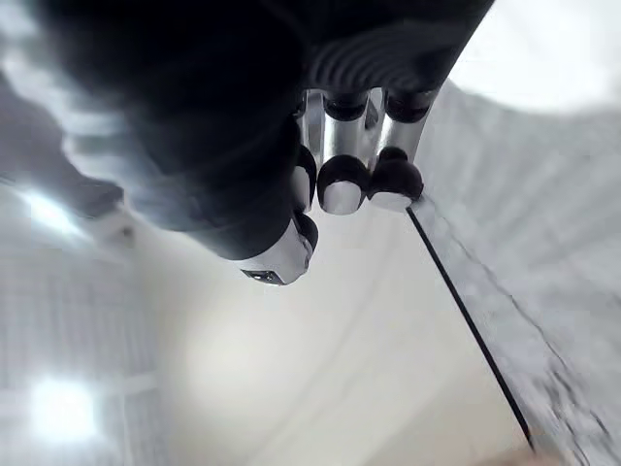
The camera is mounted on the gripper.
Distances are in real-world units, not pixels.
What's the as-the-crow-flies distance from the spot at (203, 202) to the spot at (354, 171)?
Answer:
86 millimetres.
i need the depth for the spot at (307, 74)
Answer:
65 millimetres.
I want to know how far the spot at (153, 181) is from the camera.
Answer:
61 millimetres.
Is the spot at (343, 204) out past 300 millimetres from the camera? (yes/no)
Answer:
No.
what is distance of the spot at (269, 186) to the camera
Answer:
69 millimetres.
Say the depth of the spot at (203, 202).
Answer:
62 millimetres.
